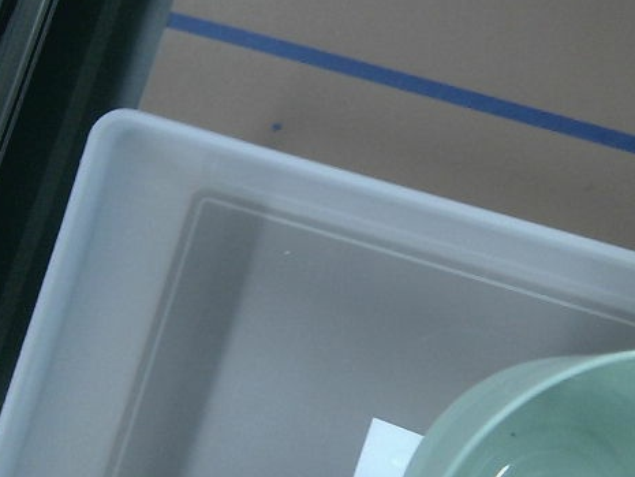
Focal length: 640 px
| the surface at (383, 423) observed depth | 0.331 m |
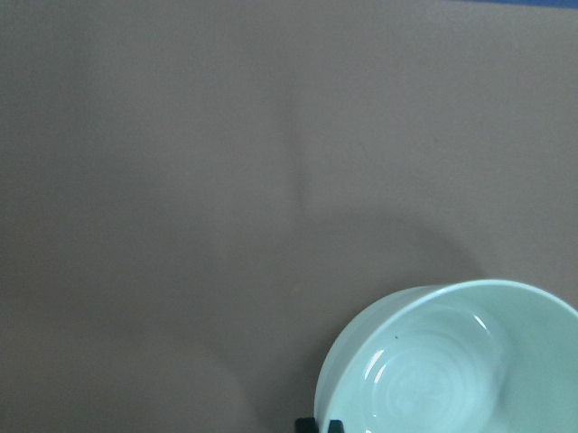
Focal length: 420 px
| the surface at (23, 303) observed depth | 0.181 m |
